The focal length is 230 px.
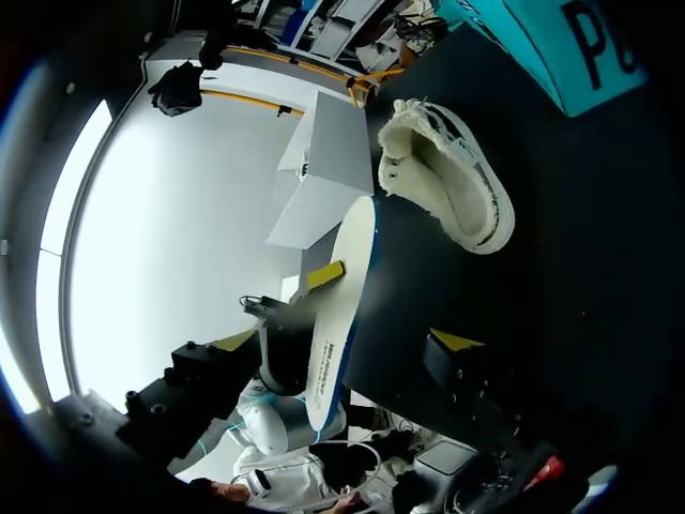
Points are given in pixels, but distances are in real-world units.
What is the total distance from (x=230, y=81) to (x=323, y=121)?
1.724m

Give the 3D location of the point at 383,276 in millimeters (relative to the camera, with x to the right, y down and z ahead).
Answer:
(64, 36, 369)

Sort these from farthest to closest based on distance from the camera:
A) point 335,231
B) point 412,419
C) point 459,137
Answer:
point 335,231, point 412,419, point 459,137

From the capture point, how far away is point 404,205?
0.346 metres

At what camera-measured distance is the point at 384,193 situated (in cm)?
39.8

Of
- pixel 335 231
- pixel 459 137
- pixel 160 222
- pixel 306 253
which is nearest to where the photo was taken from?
pixel 459 137

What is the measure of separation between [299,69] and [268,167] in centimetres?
106.9

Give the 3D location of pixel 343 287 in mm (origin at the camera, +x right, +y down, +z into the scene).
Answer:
(-2, 30, 206)

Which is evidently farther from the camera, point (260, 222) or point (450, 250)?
point (260, 222)

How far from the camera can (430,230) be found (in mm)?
291

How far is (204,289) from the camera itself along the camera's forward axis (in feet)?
4.094

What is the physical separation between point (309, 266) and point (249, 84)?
1770 mm

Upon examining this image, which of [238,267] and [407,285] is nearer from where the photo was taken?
[407,285]

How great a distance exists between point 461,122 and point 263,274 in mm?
1456

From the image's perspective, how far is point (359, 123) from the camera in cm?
48.0

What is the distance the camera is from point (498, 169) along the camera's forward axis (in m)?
0.201

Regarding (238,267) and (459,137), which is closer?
(459,137)

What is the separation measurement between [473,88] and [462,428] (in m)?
0.456

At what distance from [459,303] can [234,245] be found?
1446mm

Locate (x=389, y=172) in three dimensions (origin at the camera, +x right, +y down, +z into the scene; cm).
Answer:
(5.2, -9.7, 25.0)

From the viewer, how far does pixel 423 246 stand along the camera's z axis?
0.300 metres

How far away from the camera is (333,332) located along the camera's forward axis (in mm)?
194

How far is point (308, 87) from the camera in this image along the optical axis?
1595 mm
